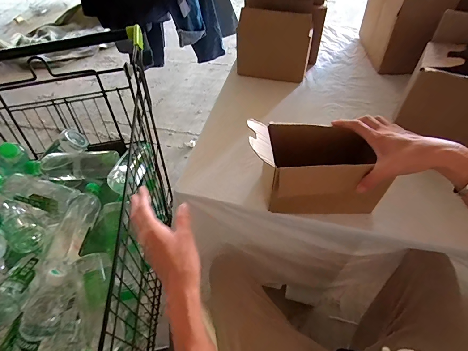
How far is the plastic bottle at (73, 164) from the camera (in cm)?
67.6
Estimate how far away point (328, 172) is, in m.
0.431
